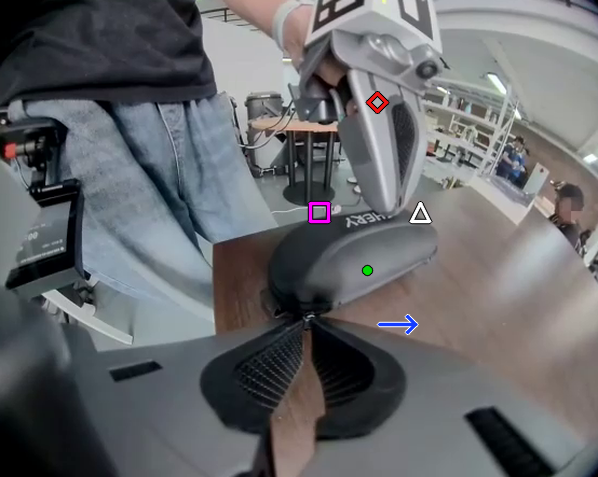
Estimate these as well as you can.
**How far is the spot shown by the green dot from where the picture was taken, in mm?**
Approx. 105 mm

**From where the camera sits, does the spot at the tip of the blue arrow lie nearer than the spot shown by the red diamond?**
Nope

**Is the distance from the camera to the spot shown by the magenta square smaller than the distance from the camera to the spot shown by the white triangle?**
Nope

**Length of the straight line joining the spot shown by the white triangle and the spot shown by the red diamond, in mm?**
Approx. 212 mm

